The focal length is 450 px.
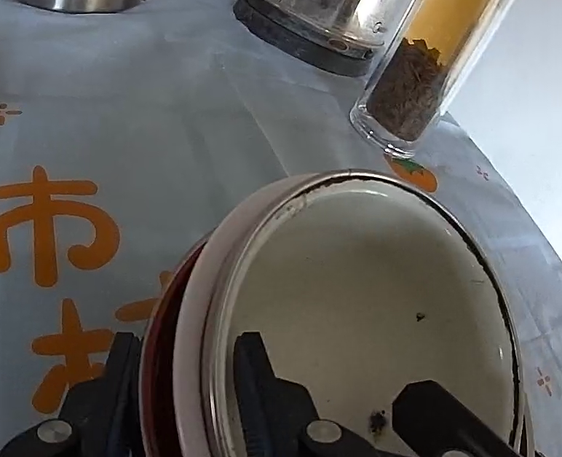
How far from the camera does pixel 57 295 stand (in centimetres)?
14.7

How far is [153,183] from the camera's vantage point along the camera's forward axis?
0.676ft

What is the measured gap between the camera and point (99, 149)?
0.21m

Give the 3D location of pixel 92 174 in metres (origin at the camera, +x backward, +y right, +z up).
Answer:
(-0.193, -0.086, 0.025)

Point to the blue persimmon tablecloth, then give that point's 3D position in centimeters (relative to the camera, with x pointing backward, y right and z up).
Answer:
(46, 108), at (-21.0, -12.3, 6.6)

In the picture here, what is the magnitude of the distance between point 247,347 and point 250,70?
0.29 metres

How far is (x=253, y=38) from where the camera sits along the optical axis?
395 millimetres

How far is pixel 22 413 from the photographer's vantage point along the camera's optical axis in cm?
11.4

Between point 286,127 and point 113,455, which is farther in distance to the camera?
point 286,127

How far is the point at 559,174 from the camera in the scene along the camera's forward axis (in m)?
0.39

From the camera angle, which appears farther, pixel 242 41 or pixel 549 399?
pixel 242 41

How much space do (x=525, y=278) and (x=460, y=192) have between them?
90 mm

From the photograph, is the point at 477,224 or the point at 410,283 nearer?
the point at 410,283

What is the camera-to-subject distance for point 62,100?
0.720 feet

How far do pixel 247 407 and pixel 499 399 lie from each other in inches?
3.49

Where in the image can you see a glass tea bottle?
(447, 20)

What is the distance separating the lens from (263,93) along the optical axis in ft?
1.04

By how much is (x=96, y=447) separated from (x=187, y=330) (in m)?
0.03

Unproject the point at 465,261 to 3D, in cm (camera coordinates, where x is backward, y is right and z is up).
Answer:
(-13.5, 6.0, -1.0)
